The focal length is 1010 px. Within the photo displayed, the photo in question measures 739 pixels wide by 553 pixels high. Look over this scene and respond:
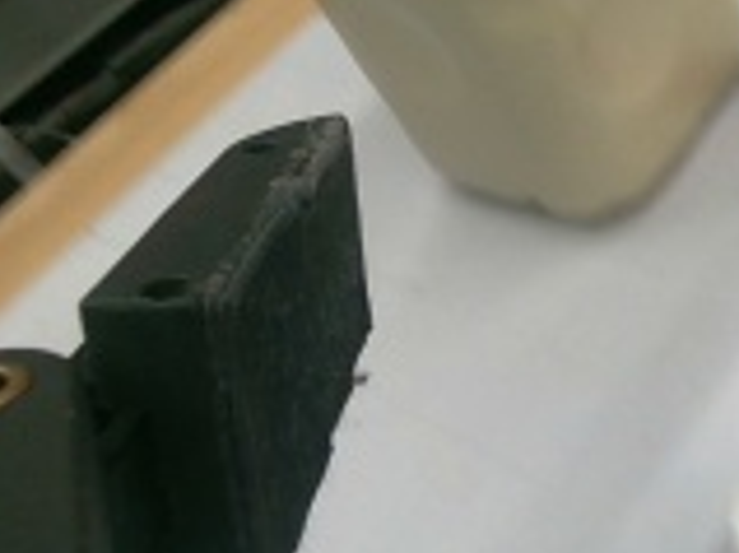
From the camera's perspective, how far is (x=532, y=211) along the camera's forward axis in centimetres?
27.9

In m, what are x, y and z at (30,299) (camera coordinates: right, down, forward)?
(-0.110, 0.008, 0.375)

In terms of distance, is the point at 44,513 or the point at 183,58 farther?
the point at 183,58

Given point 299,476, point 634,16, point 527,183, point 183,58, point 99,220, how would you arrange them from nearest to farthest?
point 299,476
point 634,16
point 527,183
point 99,220
point 183,58

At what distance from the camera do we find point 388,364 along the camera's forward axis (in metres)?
0.268

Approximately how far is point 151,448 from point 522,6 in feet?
0.499

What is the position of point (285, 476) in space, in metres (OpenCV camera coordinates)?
(-0.007, 0.017, 0.091)

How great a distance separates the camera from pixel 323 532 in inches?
9.63

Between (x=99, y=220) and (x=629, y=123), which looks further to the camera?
(x=99, y=220)

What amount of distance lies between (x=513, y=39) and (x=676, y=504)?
0.342ft

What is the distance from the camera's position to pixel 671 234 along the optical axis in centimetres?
24.7

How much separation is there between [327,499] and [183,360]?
17.6 centimetres

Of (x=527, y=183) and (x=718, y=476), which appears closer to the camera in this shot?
(x=718, y=476)

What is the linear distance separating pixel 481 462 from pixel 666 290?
6.0 centimetres

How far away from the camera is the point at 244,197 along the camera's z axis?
0.097m

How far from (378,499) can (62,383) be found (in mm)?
169

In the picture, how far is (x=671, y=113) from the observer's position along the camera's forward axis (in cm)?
24.6

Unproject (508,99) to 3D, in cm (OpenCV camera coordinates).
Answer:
(3.2, -4.1, 23.1)

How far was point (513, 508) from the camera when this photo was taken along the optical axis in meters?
0.221

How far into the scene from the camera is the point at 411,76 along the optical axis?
0.251m

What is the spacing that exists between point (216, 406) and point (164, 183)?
30.9 centimetres

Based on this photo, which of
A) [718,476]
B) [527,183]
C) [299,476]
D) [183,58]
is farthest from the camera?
[183,58]

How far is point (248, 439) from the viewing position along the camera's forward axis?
84 mm
